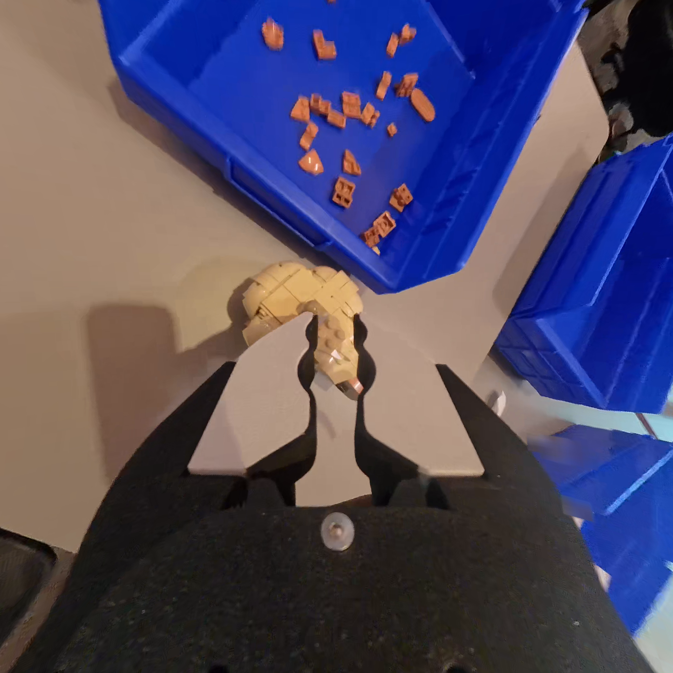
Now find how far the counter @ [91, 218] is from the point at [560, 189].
Close to 51.8 centimeters.
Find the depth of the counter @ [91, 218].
Around 17.9 centimeters.
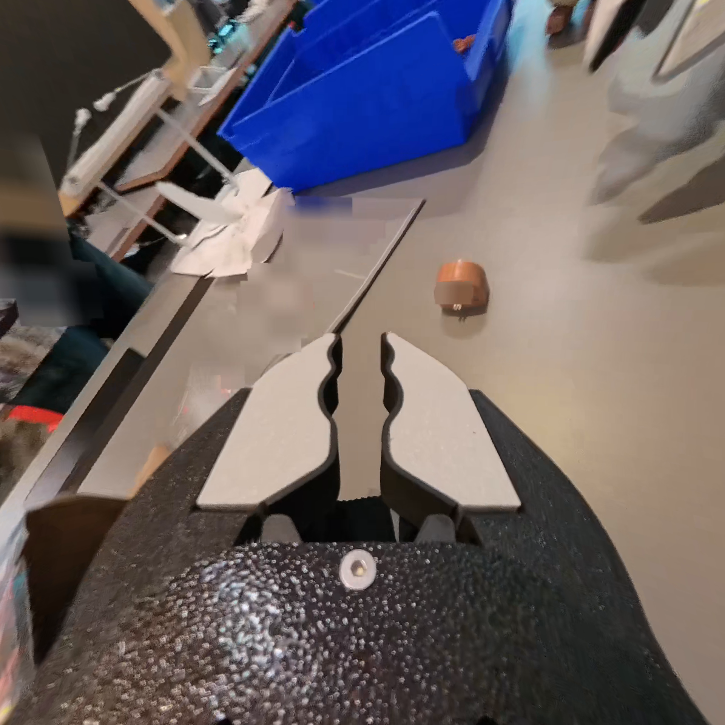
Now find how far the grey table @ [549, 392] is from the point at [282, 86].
Close to 52.1 centimeters.
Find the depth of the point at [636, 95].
Around 22.3 centimeters.
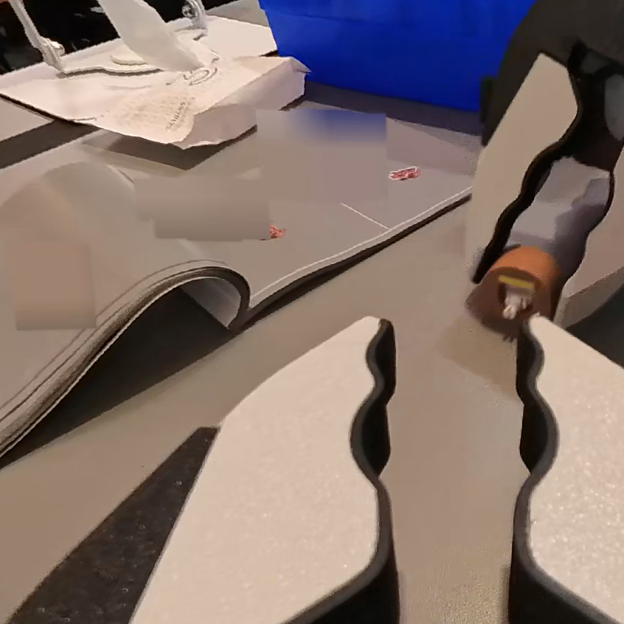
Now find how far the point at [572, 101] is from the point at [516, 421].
Close to 12.5 centimeters.
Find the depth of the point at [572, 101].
Around 21.9 centimeters.
